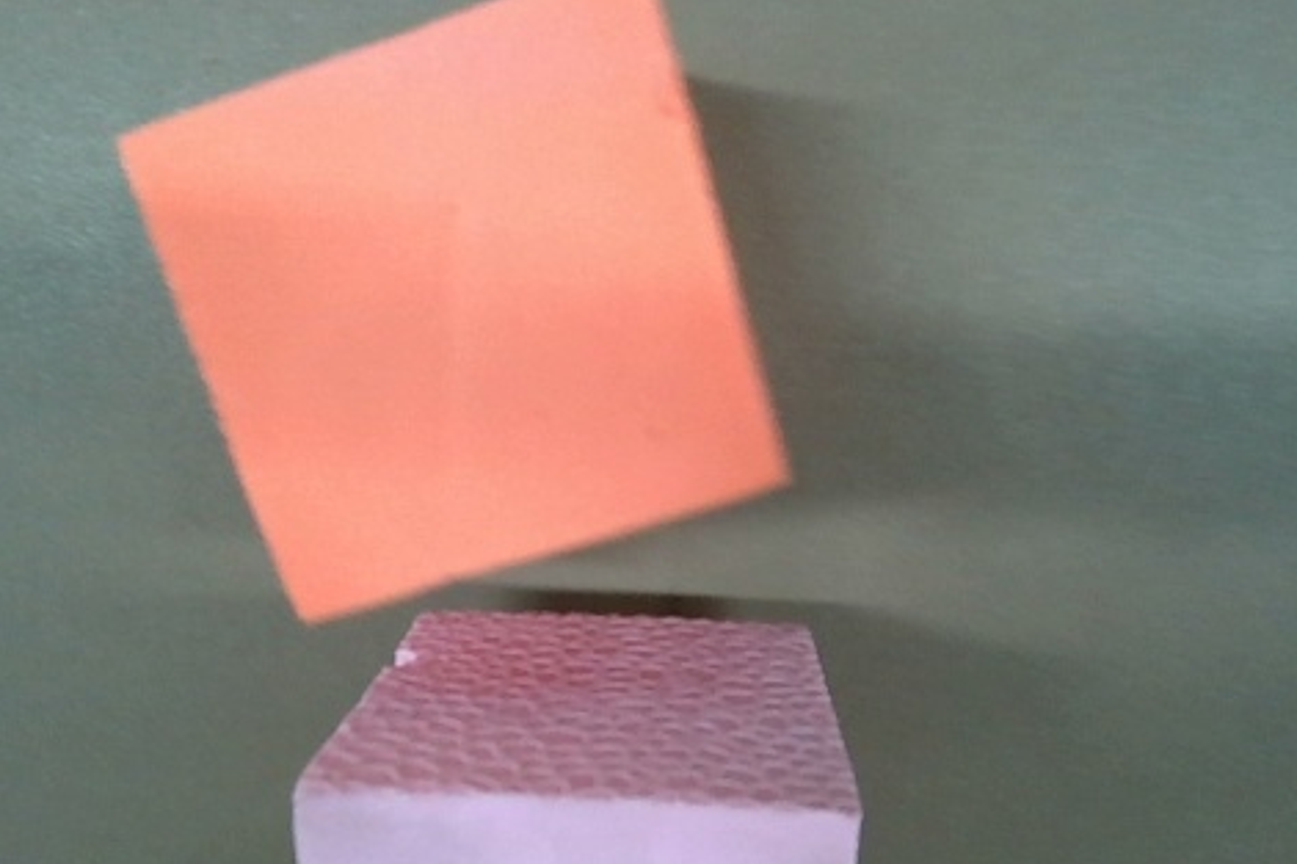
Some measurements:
- Would the orange block at [442, 244] make it through a 100 mm-wide passage? Reply YES or NO.
- YES
- Quick one: depth of the pale pink block at [569, 818] in millimeters?
- 113 mm
